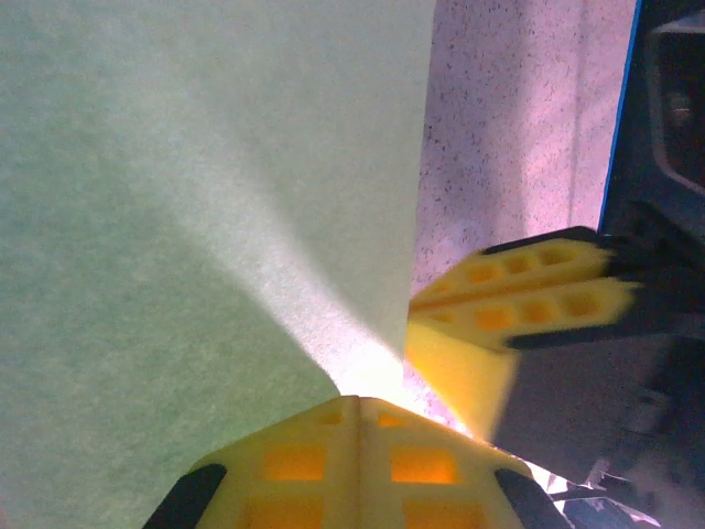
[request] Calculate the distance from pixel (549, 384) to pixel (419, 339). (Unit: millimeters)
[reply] roughly 37 mm
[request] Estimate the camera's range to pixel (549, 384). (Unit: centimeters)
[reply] roughly 11.0 cm
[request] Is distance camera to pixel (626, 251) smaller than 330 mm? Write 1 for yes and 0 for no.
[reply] 1
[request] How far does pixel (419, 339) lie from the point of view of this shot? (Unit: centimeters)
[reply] roughly 12.9 cm
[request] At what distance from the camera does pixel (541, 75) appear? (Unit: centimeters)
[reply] roughly 26.2 cm
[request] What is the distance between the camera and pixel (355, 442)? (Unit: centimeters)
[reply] roughly 7.1 cm
